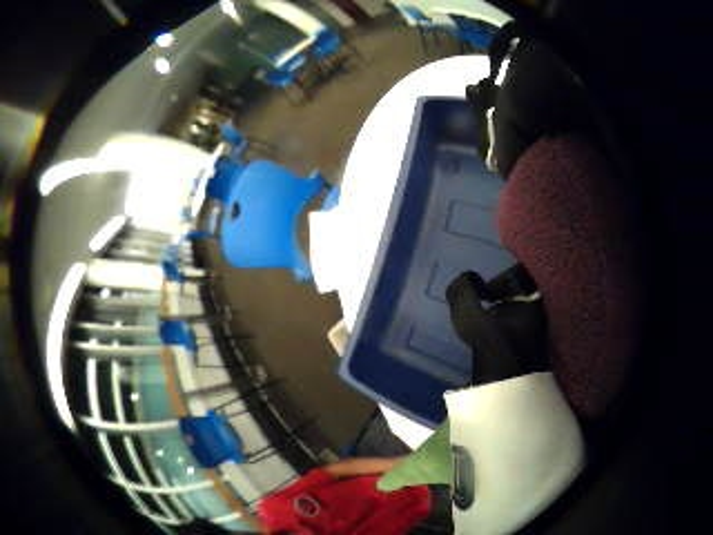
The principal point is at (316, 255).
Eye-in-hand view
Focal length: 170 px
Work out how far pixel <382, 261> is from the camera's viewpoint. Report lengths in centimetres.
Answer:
18.9 centimetres
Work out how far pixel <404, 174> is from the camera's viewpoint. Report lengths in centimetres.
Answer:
18.0 centimetres
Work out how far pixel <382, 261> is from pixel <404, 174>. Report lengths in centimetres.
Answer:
10.8 centimetres
